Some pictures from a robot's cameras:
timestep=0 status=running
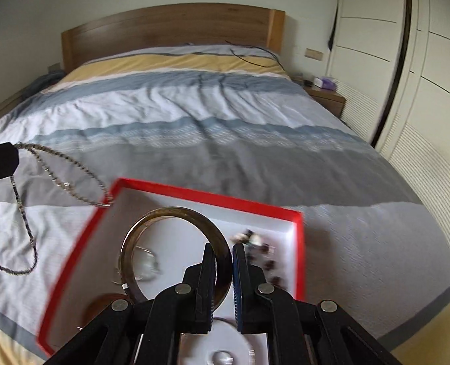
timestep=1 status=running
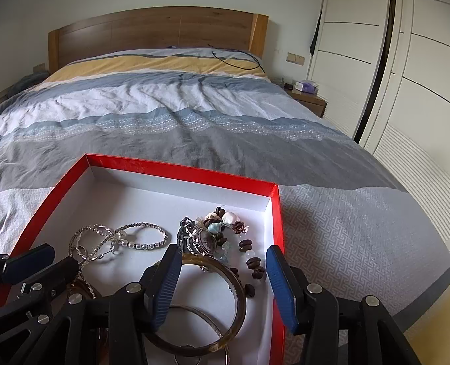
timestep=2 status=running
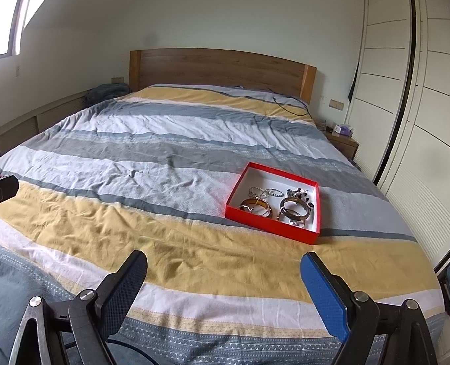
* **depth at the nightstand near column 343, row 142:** 1639 millimetres
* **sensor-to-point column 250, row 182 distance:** 547 millimetres
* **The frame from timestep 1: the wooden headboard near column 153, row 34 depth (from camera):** 1165 millimetres
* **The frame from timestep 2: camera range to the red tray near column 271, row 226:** 396 millimetres
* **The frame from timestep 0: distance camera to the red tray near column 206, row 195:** 203 millimetres
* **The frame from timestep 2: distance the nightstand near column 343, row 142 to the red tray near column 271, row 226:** 1666 millimetres
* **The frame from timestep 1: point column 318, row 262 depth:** 158 millimetres
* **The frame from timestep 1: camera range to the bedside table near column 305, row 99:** 1351 millimetres
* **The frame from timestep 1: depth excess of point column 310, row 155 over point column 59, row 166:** 98 millimetres
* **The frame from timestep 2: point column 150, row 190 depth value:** 472 millimetres
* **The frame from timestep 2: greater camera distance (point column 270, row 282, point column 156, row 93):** point column 156, row 93
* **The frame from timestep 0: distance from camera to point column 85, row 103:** 563 millimetres
